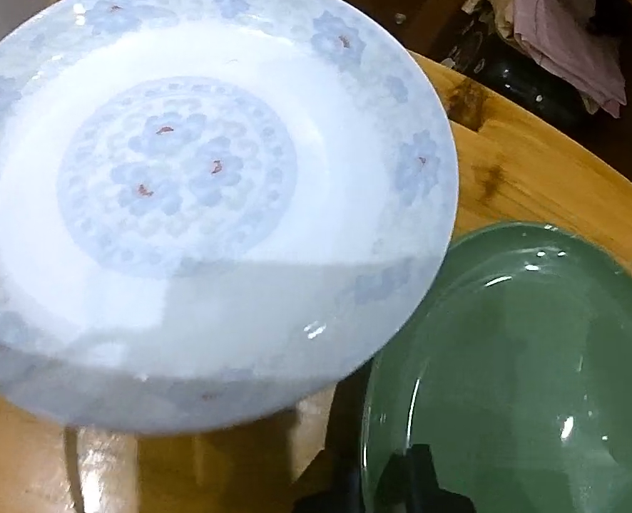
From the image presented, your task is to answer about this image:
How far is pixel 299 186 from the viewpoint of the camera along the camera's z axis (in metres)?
0.152

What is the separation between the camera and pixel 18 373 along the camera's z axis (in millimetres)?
90

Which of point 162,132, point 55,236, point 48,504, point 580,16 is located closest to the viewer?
point 48,504

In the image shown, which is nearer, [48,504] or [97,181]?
[48,504]

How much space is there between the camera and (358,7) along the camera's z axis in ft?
3.530

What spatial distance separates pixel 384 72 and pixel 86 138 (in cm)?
11.1

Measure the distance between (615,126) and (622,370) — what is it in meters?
0.761

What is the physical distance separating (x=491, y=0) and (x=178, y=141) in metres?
0.877

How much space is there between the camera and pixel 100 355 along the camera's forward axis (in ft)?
0.359

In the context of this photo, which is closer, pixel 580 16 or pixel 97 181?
pixel 97 181

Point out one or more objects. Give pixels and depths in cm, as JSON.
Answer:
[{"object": "green plate", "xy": [528, 380], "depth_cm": 14.3}, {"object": "blue-flowered white plate", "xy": [180, 188], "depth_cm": 14.2}]

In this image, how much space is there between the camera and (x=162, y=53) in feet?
0.522

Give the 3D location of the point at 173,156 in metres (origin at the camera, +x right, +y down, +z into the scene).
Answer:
(-0.050, -0.036, 0.146)

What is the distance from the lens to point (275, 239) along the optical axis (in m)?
0.142

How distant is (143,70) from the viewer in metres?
0.156

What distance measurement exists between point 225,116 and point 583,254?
0.152 metres

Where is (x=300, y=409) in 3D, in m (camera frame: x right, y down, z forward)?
(-0.005, 0.047, 0.130)

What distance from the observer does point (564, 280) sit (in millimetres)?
160
